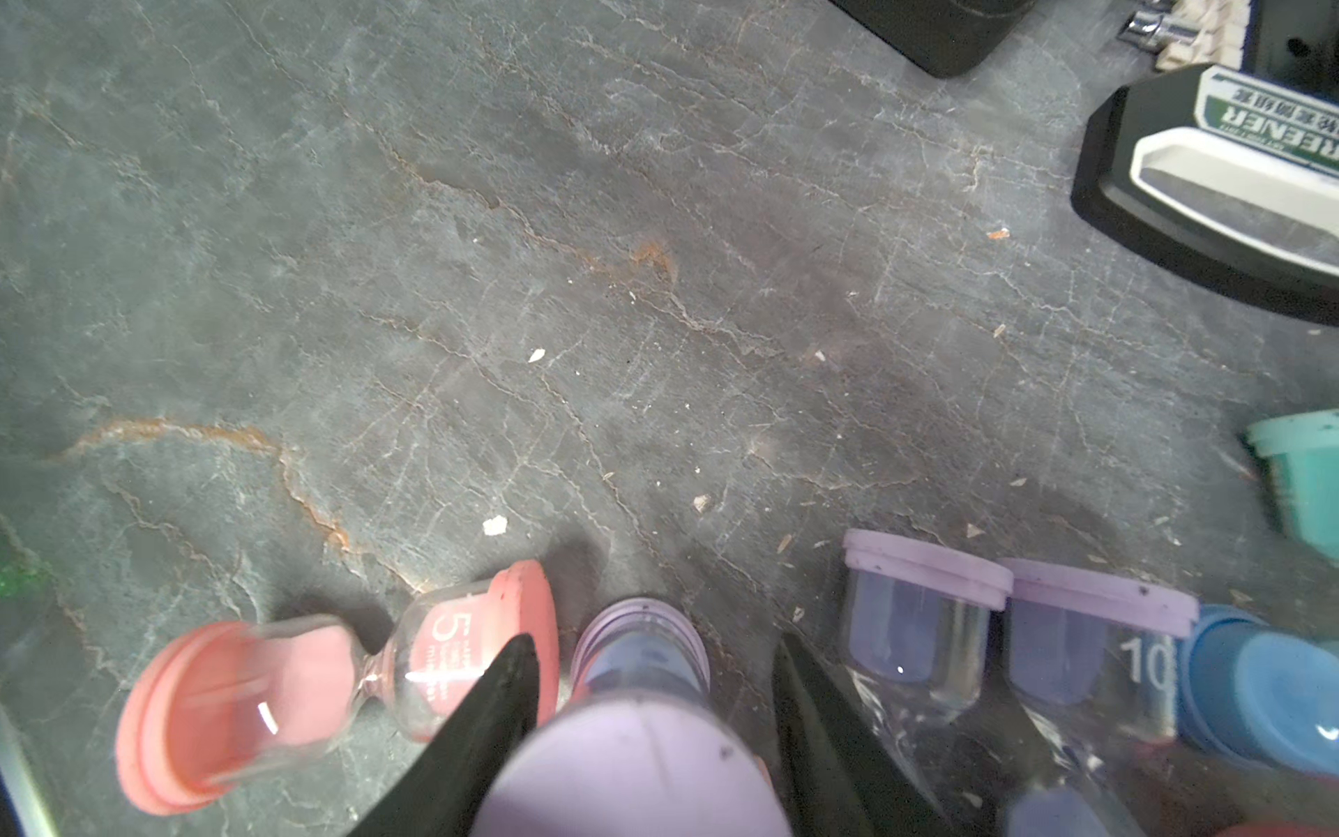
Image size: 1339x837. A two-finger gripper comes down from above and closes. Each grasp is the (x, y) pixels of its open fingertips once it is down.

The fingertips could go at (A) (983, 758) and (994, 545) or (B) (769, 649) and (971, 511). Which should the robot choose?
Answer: B

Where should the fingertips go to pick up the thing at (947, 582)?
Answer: [[877, 737], [916, 514]]

